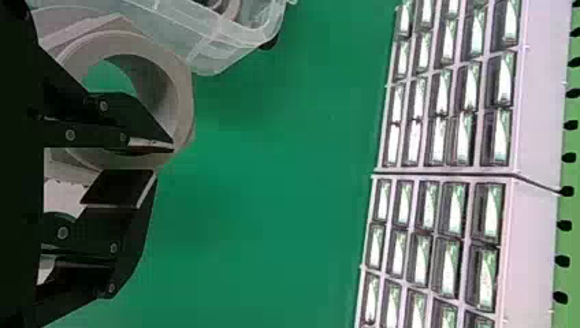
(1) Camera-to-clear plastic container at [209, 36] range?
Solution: About 0.254 metres
